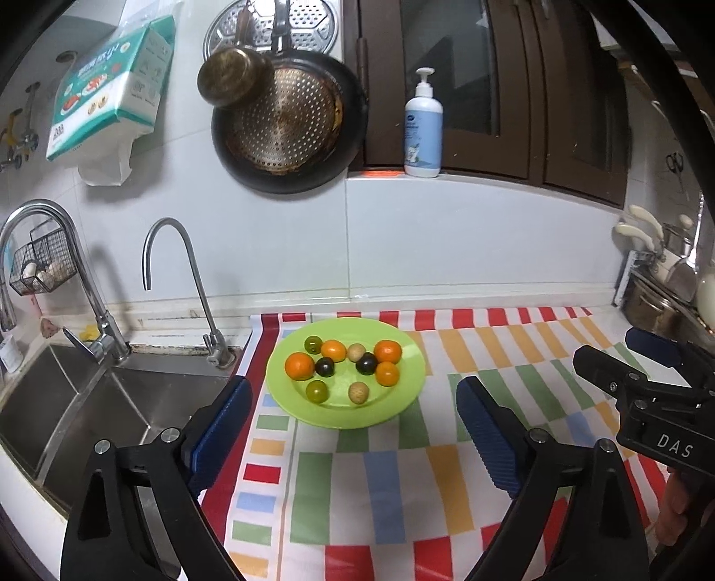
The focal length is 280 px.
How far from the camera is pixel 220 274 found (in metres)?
0.45

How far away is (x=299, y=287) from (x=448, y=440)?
1.103 ft

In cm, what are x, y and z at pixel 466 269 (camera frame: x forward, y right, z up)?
(46.4, 20.3, 6.1)

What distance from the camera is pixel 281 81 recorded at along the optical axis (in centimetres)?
25.8

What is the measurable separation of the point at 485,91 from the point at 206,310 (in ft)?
2.06

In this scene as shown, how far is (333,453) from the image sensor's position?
0.885 ft

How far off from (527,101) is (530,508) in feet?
2.04

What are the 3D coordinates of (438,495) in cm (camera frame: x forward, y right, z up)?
(21.7, 8.4, -19.3)

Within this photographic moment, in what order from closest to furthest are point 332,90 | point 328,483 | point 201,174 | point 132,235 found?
point 328,483
point 332,90
point 201,174
point 132,235

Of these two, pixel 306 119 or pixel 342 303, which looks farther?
pixel 342 303

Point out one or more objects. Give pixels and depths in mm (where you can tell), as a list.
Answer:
- steel sink (90,402)
- soap bottle (423,129): 345 mm
- green plate (402,393): 326 mm
- pan (285,129): 298 mm

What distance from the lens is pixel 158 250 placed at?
41.1cm

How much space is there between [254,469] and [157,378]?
280 millimetres

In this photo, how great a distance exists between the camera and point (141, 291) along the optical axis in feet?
1.48

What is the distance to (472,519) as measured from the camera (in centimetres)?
18.7

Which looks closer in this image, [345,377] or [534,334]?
[345,377]

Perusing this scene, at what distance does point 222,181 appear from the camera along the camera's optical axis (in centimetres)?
36.4

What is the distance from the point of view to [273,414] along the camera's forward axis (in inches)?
12.52
